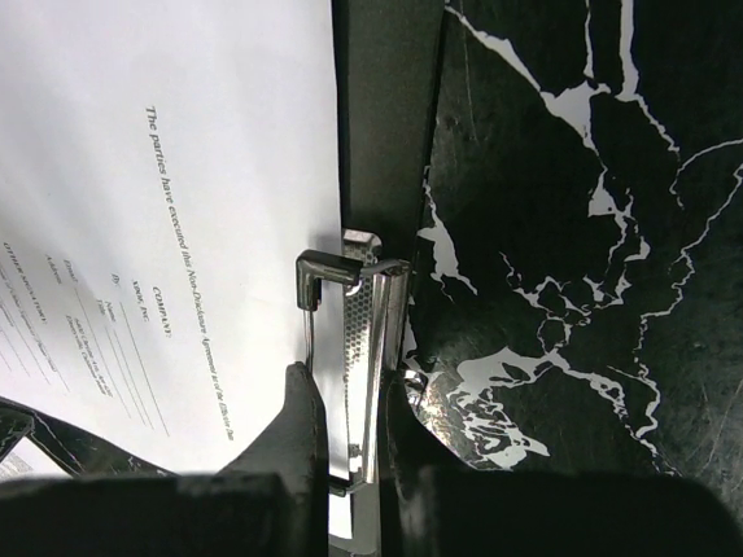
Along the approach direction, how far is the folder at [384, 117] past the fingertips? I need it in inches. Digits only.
0.7
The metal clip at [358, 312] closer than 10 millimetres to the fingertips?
nope
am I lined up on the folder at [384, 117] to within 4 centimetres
nope
